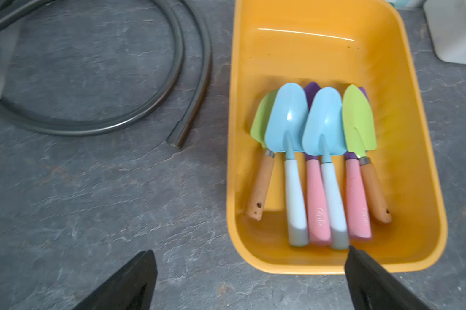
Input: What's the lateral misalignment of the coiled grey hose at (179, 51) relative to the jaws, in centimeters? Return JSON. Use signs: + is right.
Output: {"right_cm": -10.3}
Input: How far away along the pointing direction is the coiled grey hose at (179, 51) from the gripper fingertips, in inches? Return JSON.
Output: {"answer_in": 10.7}
